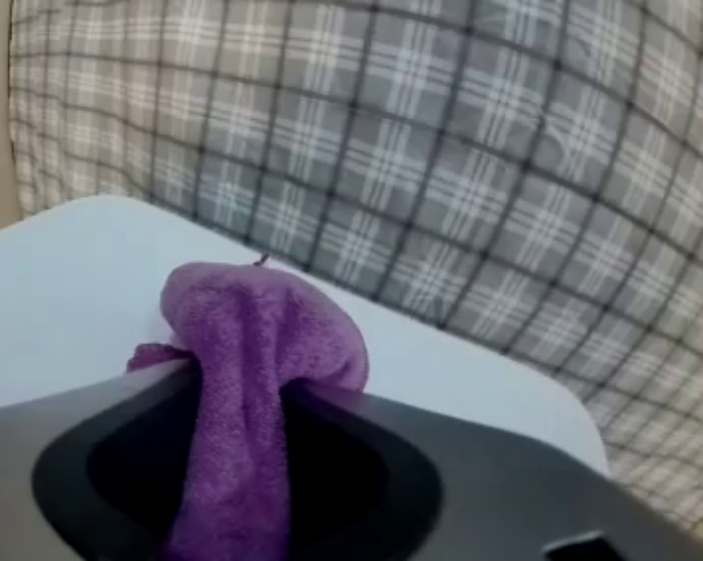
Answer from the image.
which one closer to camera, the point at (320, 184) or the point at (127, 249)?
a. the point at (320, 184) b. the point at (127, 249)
b

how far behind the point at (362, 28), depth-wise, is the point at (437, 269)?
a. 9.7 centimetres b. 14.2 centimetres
a

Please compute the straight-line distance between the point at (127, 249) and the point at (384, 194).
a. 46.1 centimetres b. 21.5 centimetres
b

